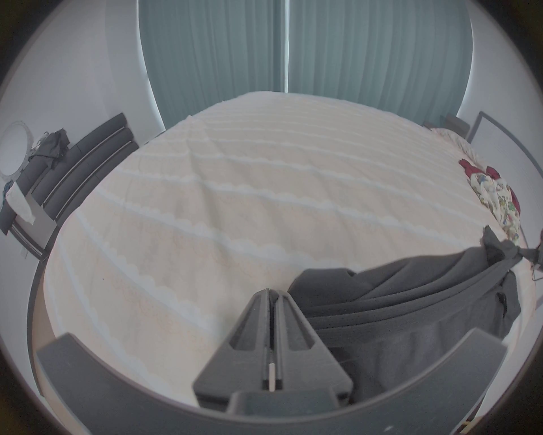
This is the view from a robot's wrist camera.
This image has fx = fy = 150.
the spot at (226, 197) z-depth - 0.186 m
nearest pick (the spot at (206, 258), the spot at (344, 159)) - the spot at (206, 258)
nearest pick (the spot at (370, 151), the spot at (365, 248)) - the spot at (365, 248)
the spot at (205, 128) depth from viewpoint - 0.368 m
